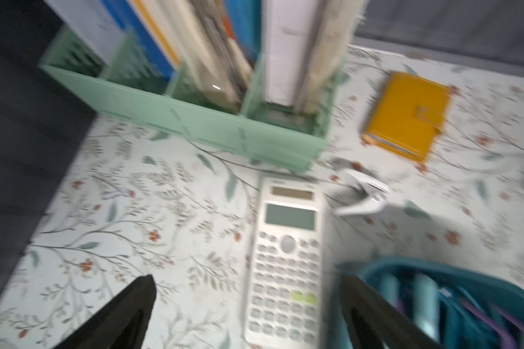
side-to-side offset of the white clip from fingertips
(a) right by 15.0 centimeters
(b) left by 15.0 centimeters
=> (a)
How far must the end effector move forward until its tips are level with the white calculator?
(a) 27.5 centimeters
(b) 18.8 centimeters
(c) 8.7 centimeters
(d) 12.8 centimeters
=> (c)
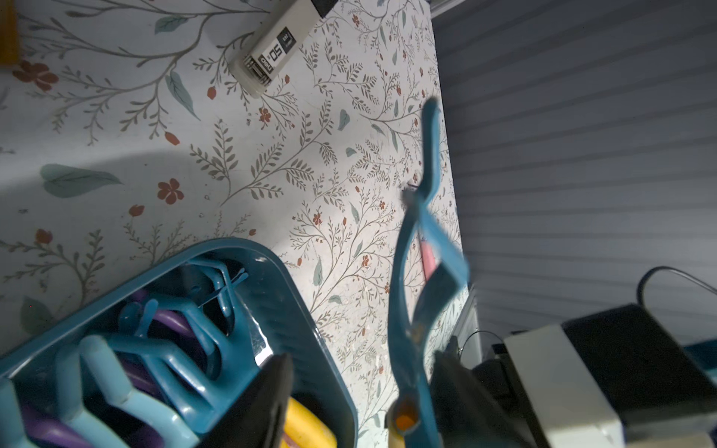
side-to-side offset of the stapler @ <272, 54> from fingertips
(a) right by 7.0 centimeters
(b) left by 7.0 centimeters
=> (b)
How far must the end effector move forward until its tips are level with the stapler @ <272, 54>?
(a) 68.4 centimeters
(b) 18.0 centimeters
(c) 35.1 centimeters
=> (b)
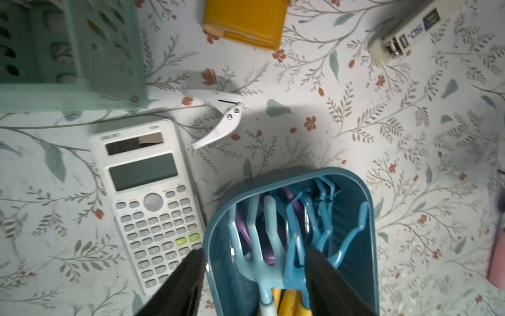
side-to-side offset of the calculator @ <153, 208> from fingertips
(a) right by 9.9 centimeters
(b) left by 9.9 centimeters
=> (b)
How far must the end effector move forward until its tips are level with the calculator @ <153, 208>?
(a) 4.8 centimeters
(b) 11.6 centimeters
(c) 7.5 centimeters
(d) 18.1 centimeters
=> (c)
